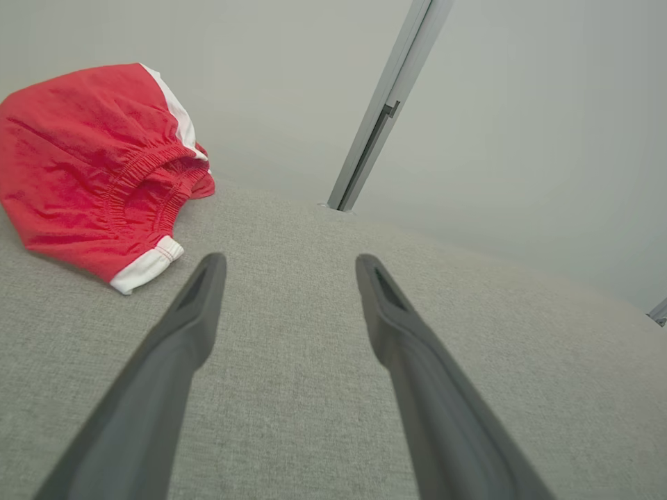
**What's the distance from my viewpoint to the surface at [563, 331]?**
43 centimetres

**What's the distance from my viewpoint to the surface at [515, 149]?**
77 centimetres

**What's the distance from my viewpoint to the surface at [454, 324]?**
35 centimetres

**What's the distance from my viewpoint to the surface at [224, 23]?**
58 centimetres

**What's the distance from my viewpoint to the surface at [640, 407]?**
36 centimetres

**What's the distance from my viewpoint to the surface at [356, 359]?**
26 centimetres

